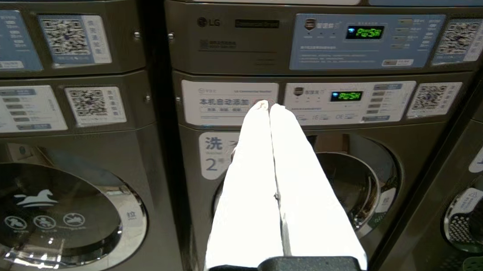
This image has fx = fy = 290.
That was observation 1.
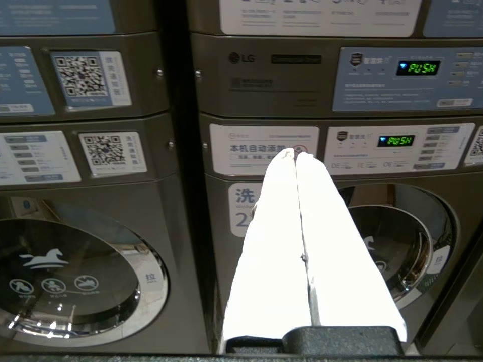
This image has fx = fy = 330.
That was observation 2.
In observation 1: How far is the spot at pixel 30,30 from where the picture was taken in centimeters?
48.0 centimeters
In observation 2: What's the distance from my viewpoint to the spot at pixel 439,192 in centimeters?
67.8 centimeters
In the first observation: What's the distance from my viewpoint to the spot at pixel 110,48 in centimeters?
51.8 centimeters
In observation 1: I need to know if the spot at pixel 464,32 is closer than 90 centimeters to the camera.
yes
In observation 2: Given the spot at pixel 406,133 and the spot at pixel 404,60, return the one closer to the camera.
the spot at pixel 404,60
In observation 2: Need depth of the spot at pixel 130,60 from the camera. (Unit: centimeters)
51.5 centimeters
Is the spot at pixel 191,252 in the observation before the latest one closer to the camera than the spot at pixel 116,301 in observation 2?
no
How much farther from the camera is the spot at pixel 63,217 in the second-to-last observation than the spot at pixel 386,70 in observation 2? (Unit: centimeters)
27.8 centimeters
